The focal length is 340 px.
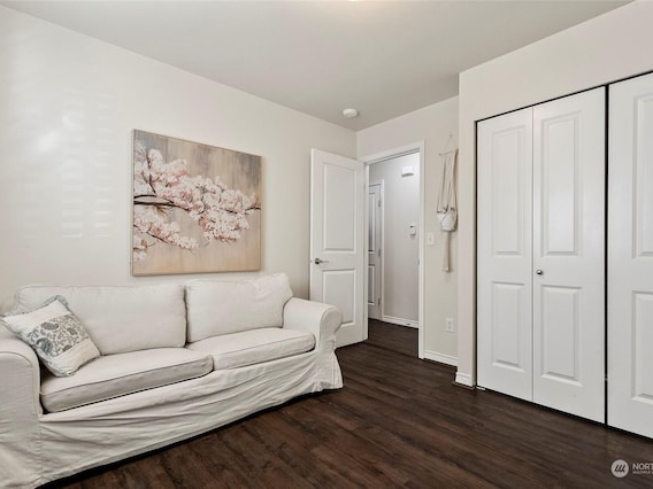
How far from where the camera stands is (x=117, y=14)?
2107mm

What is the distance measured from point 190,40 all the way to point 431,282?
2833mm

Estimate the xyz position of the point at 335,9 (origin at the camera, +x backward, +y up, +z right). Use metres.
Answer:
(-2.03, 1.39, 0.05)

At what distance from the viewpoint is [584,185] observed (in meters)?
2.14

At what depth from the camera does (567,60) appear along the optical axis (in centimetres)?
220

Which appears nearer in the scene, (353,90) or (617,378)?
(617,378)

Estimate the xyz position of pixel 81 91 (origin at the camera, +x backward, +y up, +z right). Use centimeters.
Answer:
(-230, 102, -164)

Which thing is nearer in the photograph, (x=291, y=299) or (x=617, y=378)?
(x=617, y=378)

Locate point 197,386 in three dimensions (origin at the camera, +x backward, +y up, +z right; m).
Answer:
(-1.93, -0.80, -0.72)

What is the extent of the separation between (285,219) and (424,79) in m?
1.77

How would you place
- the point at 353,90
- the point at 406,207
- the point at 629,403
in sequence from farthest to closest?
the point at 406,207
the point at 353,90
the point at 629,403

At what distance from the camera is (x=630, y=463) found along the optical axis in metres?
1.69

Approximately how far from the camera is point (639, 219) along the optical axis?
1.94 m

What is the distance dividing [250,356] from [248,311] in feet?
1.73

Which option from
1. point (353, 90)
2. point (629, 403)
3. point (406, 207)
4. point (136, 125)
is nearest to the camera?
point (629, 403)

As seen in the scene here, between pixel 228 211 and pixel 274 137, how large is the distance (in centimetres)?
93

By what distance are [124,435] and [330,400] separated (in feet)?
4.18

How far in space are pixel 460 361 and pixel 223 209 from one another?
7.61 ft

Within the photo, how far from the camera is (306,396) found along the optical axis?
2511mm

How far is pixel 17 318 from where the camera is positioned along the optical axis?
5.46ft

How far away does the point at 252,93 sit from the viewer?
125 inches

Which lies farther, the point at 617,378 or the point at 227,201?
the point at 227,201

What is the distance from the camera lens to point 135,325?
2137mm
